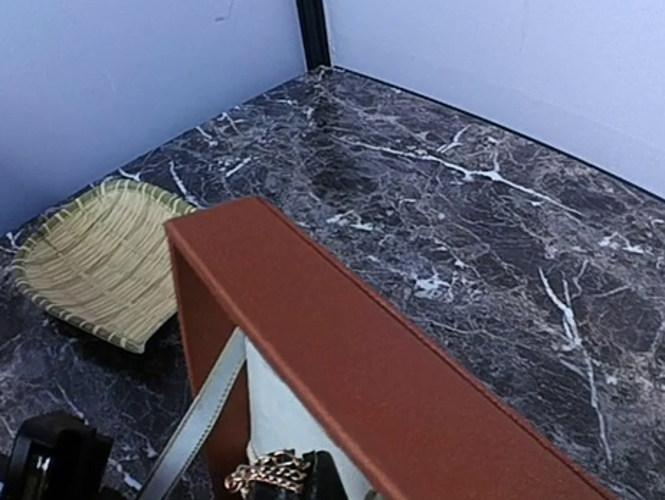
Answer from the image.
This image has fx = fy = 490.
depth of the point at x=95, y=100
around 55.9 centimeters
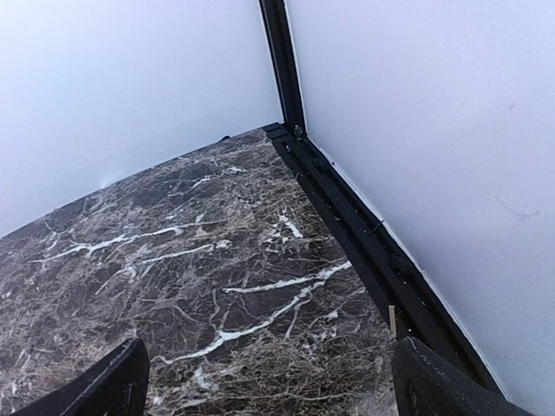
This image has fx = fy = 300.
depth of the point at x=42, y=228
around 40.6 centimeters
